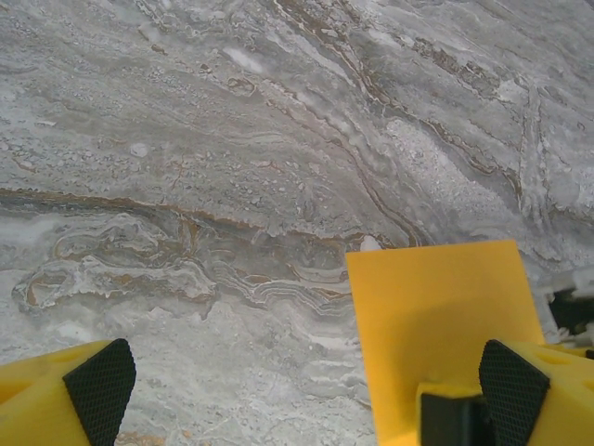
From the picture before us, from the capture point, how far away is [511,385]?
80 millimetres

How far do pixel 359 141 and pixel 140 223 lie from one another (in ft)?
0.611

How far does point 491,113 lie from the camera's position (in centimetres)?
39.4

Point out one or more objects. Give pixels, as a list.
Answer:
- sheet (441,315)

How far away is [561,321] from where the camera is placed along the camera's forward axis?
19.3cm

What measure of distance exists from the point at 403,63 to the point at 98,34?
0.269m

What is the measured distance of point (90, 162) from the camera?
0.735ft

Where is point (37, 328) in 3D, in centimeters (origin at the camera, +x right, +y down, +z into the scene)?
(-13.9, 5.5, 19.0)

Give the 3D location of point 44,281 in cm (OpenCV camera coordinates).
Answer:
(-14.1, 3.1, 19.7)

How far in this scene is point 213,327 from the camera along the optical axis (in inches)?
8.81

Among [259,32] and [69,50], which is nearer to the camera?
[69,50]

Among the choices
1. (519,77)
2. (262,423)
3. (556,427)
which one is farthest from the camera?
(519,77)

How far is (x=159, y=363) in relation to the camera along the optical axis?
20.7 centimetres

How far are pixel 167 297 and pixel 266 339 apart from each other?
0.067 m

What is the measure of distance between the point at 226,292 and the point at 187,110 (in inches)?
5.19

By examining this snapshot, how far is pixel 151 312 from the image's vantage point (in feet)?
0.699

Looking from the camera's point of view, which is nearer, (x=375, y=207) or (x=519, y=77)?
(x=375, y=207)

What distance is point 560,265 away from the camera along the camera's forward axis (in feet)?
1.198
